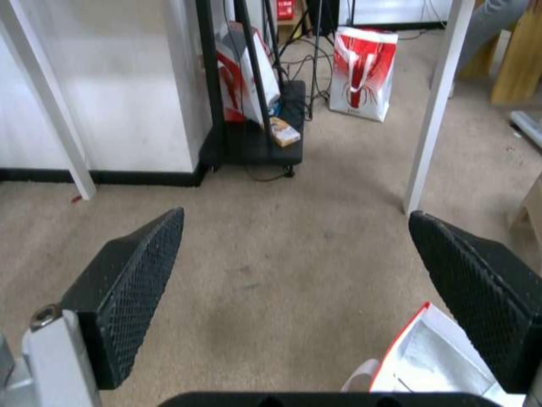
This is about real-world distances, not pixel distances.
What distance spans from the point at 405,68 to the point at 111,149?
6.003 ft

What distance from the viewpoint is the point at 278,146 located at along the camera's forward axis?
3.603ft

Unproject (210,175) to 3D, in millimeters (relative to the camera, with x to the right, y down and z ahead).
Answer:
(-260, -92, 1121)

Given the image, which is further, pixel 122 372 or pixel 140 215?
pixel 140 215

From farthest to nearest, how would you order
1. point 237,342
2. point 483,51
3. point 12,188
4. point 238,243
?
1. point 483,51
2. point 12,188
3. point 238,243
4. point 237,342

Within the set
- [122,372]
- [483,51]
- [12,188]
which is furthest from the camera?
[483,51]

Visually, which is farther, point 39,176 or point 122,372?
point 39,176

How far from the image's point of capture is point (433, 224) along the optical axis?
10.5 centimetres

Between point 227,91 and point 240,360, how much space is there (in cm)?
83.4

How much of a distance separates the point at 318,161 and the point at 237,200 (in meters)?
0.38

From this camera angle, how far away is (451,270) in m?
0.10

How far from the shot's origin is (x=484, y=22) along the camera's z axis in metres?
1.28

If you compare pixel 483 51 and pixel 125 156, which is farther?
pixel 483 51

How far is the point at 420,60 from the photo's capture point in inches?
76.97

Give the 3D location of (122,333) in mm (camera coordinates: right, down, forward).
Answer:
(-41, 26, 74)

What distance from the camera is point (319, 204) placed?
0.98 meters

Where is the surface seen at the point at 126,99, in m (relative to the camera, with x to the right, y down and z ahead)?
(-0.511, -0.276, 0.941)

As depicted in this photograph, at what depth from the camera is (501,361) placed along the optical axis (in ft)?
0.25

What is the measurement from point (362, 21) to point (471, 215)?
2.12 meters

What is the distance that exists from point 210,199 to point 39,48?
66.1cm

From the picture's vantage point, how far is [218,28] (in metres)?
1.12

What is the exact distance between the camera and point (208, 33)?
92.8cm

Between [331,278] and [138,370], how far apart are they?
515 mm
